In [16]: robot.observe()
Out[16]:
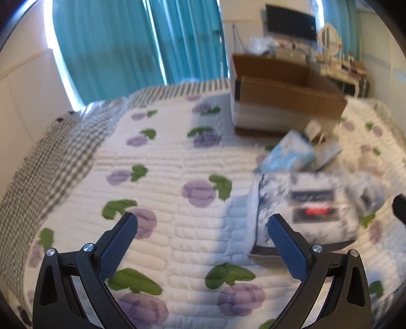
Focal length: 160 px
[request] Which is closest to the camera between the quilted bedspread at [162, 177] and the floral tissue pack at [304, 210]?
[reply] The floral tissue pack.
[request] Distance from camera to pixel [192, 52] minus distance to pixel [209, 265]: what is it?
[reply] 1526 mm.
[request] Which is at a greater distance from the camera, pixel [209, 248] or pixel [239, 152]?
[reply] Pixel [239, 152].
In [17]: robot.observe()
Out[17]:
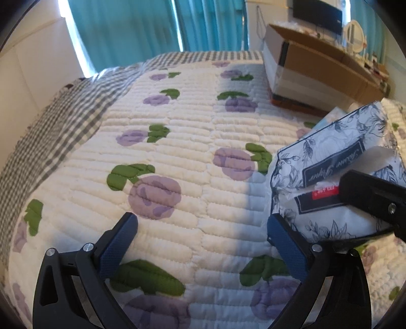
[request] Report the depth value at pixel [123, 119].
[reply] 213 mm.
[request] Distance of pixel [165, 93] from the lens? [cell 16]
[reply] 460 mm.
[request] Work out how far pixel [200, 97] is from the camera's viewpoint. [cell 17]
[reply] 241 mm.
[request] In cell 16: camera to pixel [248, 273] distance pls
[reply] 130 mm.
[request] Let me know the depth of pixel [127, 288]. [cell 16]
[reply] 112 mm.
